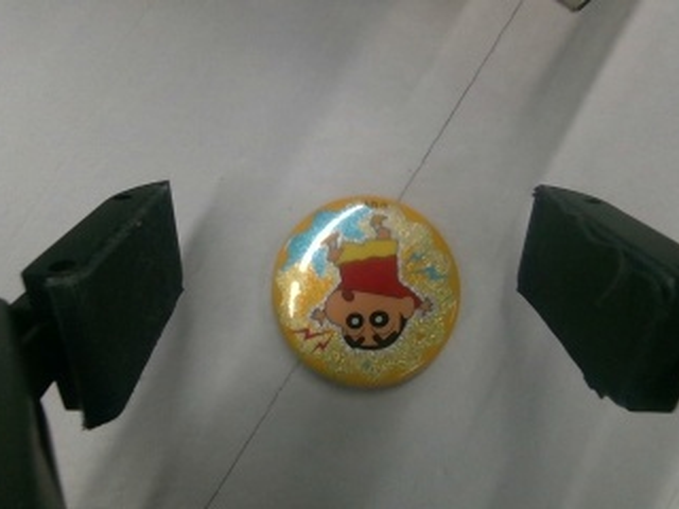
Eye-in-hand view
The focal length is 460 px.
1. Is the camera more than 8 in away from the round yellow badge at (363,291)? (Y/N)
N
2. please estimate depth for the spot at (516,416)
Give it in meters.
0.111
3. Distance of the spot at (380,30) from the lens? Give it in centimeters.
11.9
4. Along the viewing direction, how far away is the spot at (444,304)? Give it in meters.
0.108
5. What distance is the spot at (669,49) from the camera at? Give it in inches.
4.8
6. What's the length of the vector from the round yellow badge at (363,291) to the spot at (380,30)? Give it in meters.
0.068
